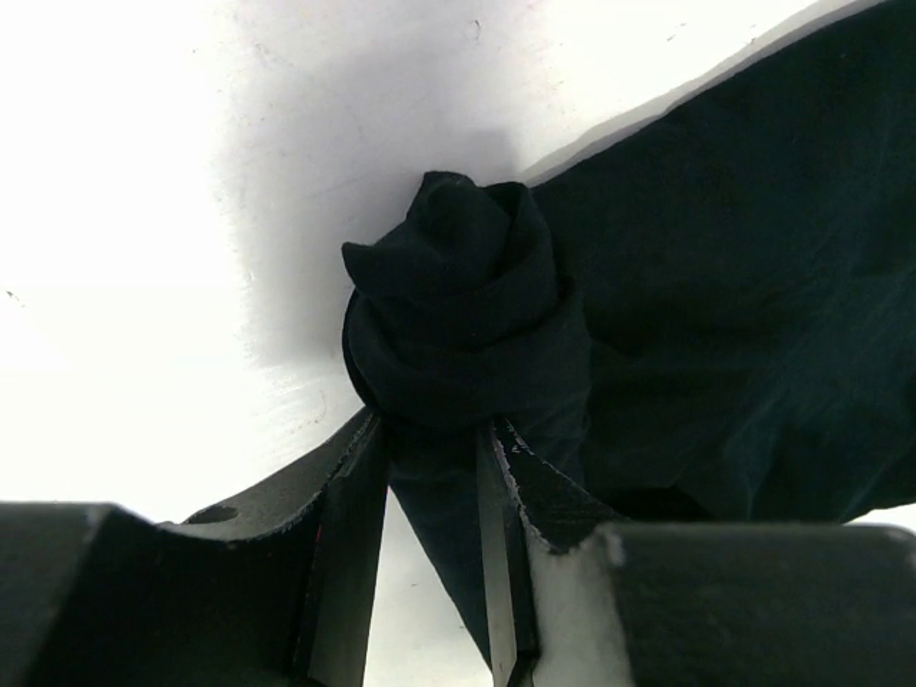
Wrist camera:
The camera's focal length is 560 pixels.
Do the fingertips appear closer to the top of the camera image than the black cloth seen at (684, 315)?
no

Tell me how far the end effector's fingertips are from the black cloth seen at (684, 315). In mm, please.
87 millimeters

